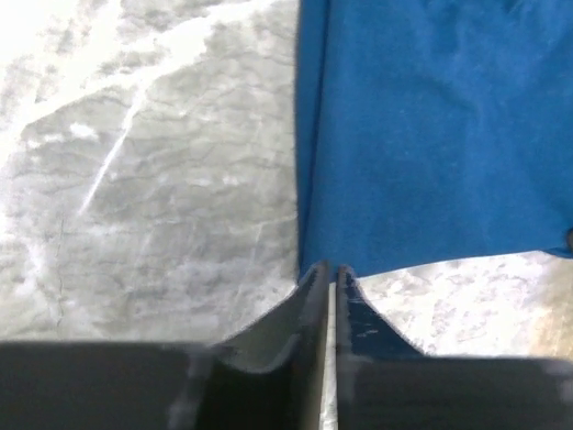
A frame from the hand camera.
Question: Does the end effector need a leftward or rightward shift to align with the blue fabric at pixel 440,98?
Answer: right

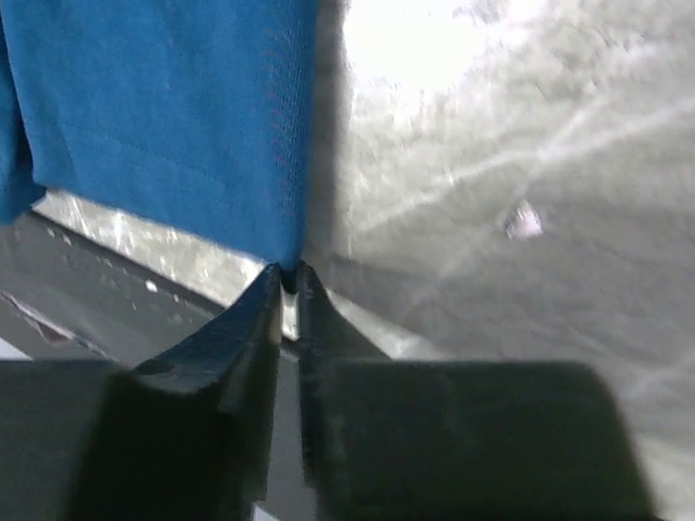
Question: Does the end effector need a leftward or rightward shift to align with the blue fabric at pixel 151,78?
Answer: left

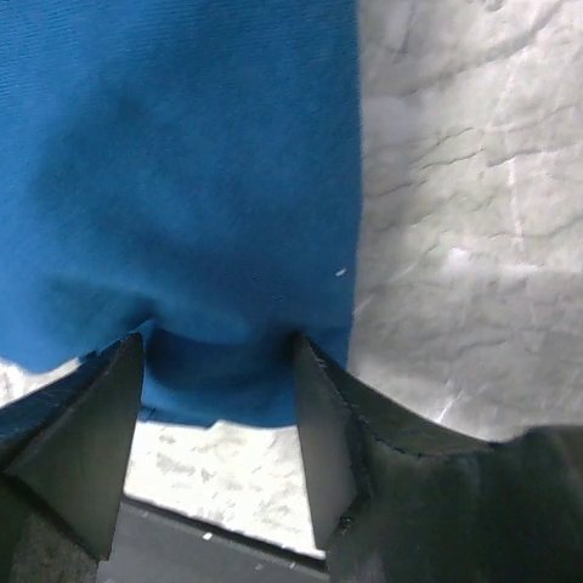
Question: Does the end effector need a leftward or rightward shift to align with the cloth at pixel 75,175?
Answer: left

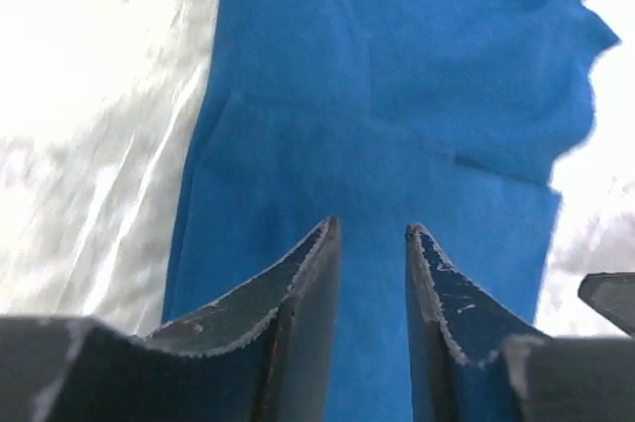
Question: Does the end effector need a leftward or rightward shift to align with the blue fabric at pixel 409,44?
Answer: right

